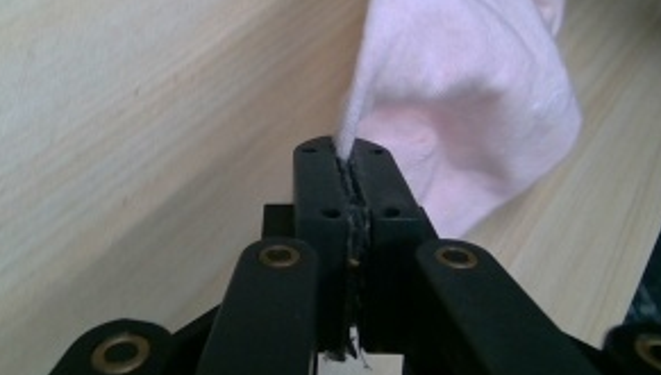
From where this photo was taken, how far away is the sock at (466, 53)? 14.3 cm.
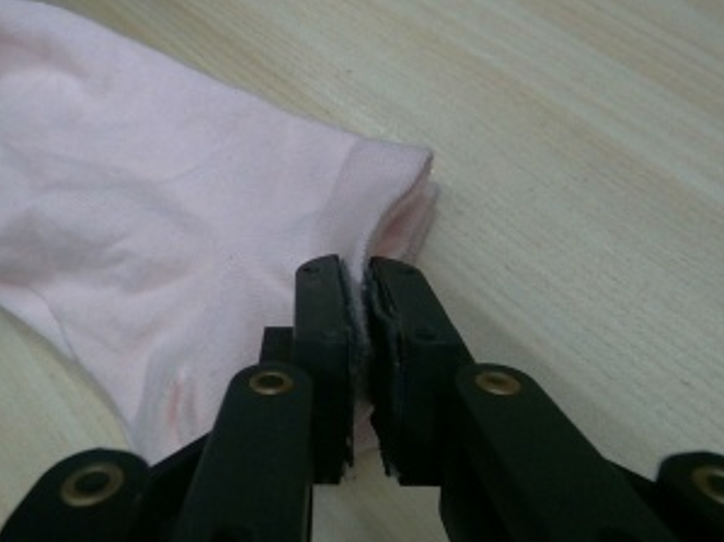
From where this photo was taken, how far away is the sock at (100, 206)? 11.2 cm.
